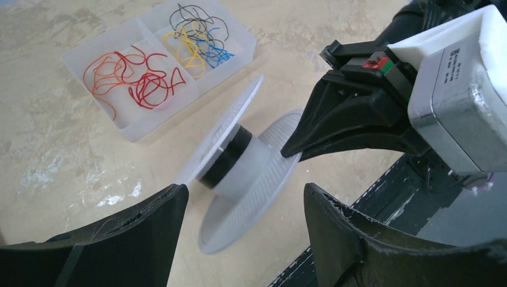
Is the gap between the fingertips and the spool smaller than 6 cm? No
